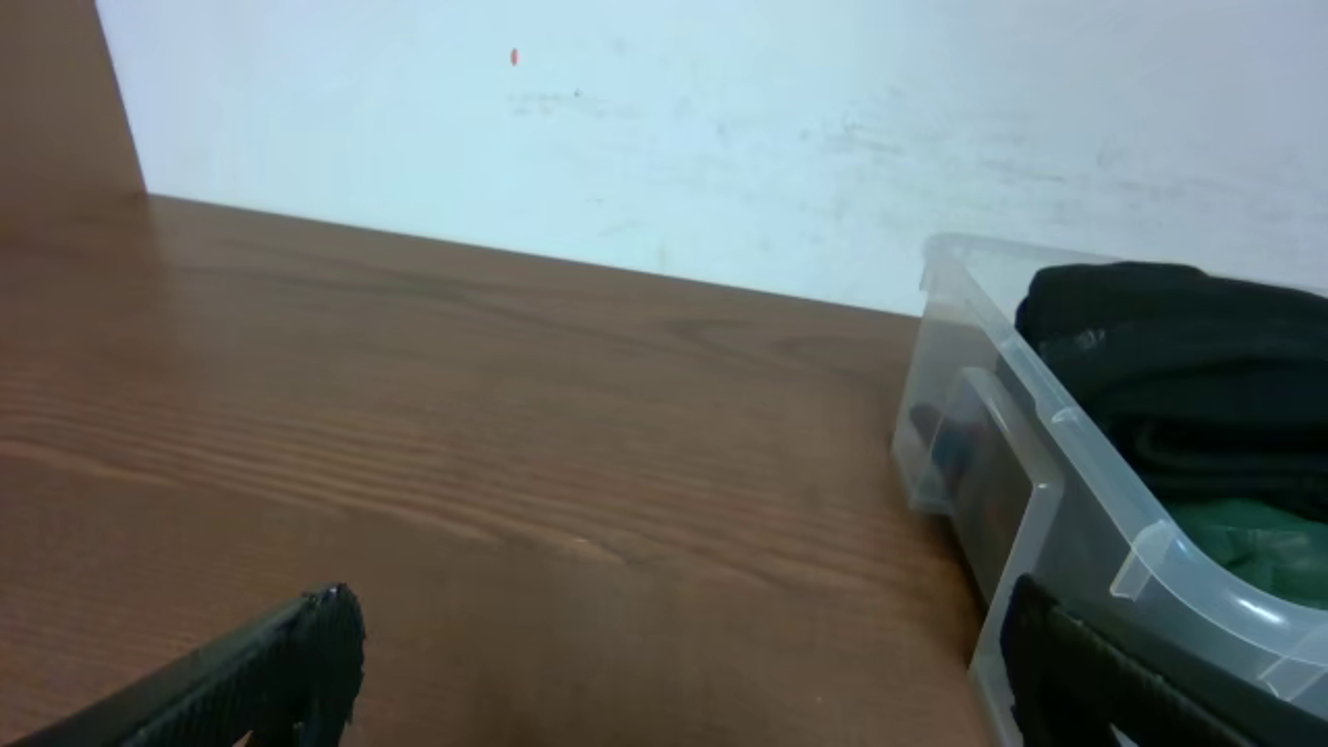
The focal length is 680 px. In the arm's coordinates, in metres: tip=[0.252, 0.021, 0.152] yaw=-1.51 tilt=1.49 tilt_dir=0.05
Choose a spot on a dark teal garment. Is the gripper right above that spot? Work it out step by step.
Dark teal garment: pixel (1266, 542)
Going straight down, the gripper lands: below the picture
Offset right in the picture ~ 0.203 m
Offset up in the picture ~ 0.094 m
Picture right, in the arm's axes = (cos(yaw), sin(yaw)) = (cos(-1.51), sin(-1.51)) = (0.061, -0.998)
Picture up, in the arm's axes = (-sin(yaw), cos(yaw)) = (0.998, 0.061)
Move = offset right * picture right + offset up * picture up = 0.203 * (0.061, -0.998) + 0.094 * (0.998, 0.061) = (0.106, -0.197) m
Target = tip + move = (0.252, 0.021) + (0.106, -0.197) = (0.358, -0.176) m
Distance to move = sqrt(0.106**2 + (-0.197)**2) = 0.224 m
Lined up (within 0.02 m)? 0.224 >= 0.02, so no
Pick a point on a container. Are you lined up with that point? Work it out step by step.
Container: pixel (988, 413)
Going straight down, the gripper lands: below the picture
Offset right in the picture ~ 0.154 m
Offset up in the picture ~ 0.184 m
Picture right, in the arm's axes = (cos(yaw), sin(yaw)) = (cos(-1.51), sin(-1.51)) = (0.061, -0.998)
Picture up, in the arm's axes = (-sin(yaw), cos(yaw)) = (0.998, 0.061)
Move = offset right * picture right + offset up * picture up = 0.154 * (0.061, -0.998) + 0.184 * (0.998, 0.061) = (0.193, -0.142) m
Target = tip + move = (0.252, 0.021) + (0.193, -0.142) = (0.445, -0.121) m
Distance to move = sqrt(0.193**2 + (-0.142)**2) = 0.240 m
Lined up (within 0.02 m)? 0.240 >= 0.02, so no
